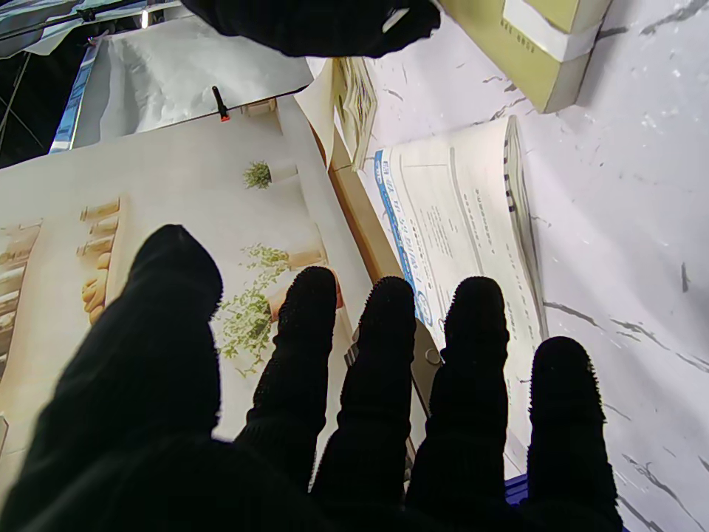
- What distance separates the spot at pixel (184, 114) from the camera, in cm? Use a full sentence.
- The spot at pixel (184, 114) lies at roughly 207.9 centimetres from the camera.
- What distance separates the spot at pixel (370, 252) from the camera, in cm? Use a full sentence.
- The spot at pixel (370, 252) lies at roughly 79.1 centimetres from the camera.
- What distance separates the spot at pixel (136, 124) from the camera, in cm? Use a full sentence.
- The spot at pixel (136, 124) lies at roughly 215.4 centimetres from the camera.
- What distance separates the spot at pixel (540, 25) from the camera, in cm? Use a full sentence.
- The spot at pixel (540, 25) lies at roughly 12.8 centimetres from the camera.
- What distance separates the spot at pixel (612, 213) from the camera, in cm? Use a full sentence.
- The spot at pixel (612, 213) lies at roughly 13.7 centimetres from the camera.
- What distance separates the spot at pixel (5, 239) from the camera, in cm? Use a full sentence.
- The spot at pixel (5, 239) lies at roughly 96.6 centimetres from the camera.
